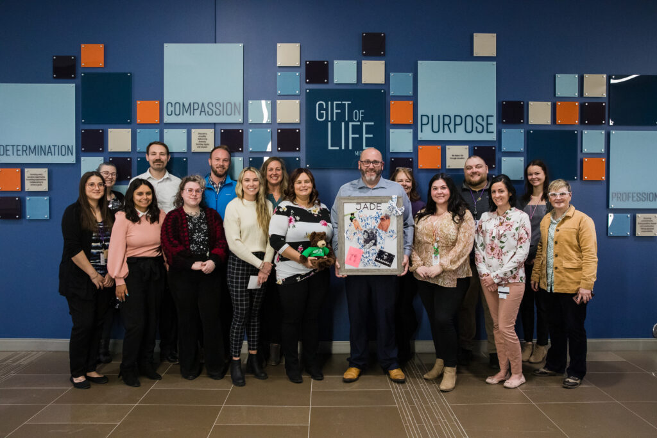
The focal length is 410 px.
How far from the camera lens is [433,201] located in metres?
3.16

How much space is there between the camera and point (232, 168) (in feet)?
12.6

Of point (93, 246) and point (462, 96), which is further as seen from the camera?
point (462, 96)

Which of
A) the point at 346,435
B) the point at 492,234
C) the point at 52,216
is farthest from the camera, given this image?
the point at 52,216

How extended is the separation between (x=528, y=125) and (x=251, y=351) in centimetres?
332

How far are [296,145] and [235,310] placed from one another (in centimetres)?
162

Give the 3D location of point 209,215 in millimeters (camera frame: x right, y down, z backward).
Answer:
(-929, -30, -3174)

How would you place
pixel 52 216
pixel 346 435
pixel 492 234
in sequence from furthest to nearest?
1. pixel 52 216
2. pixel 492 234
3. pixel 346 435

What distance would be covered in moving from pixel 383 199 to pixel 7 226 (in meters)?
3.61

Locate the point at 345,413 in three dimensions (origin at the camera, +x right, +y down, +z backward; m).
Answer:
(0.11, 1.30, -2.71)

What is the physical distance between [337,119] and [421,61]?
0.98 metres

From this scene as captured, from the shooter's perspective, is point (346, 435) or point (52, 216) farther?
point (52, 216)

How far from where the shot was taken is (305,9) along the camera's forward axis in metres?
3.86

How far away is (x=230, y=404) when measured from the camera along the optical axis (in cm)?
284

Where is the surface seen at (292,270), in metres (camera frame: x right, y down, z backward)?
(-0.27, 0.39, -3.06)

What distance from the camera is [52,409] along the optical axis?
2766mm

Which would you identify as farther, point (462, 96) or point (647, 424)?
point (462, 96)

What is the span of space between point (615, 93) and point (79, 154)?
524 centimetres

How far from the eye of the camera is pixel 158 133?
3.88m

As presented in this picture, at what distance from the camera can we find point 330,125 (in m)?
3.87

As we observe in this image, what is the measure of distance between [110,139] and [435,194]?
3042mm

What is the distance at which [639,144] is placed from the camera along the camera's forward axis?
13.1ft

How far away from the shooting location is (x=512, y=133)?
394 centimetres
